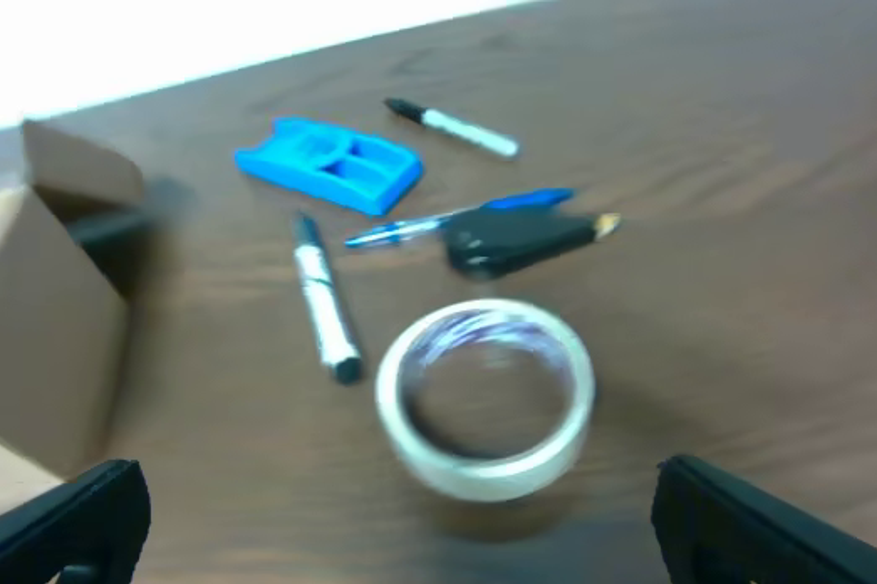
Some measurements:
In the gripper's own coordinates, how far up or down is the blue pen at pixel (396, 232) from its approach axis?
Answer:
1.2in down
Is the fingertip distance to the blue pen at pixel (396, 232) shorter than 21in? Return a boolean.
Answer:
true
